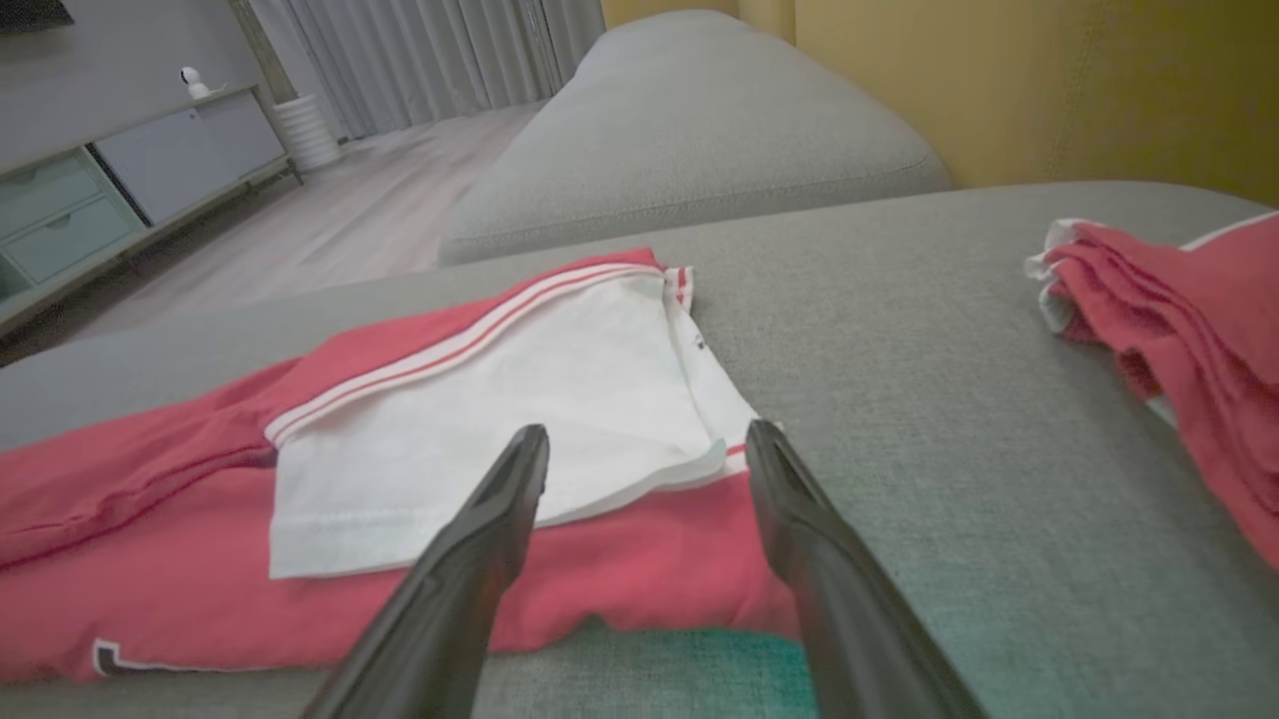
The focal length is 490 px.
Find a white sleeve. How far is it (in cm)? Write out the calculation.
Pixel: (480, 409)
Endpoints: (277, 480), (714, 356)
Size in pixels = √((714 - 277)² + (480 - 356)²) = 454 px
Physical size ≈ 15.5 cm
Depth = focal length · physical size / size in pixels = 490 · 15.5 / 454 = 16.7 cm
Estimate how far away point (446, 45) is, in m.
2.96
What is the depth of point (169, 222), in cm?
182.6
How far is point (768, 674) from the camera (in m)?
0.12
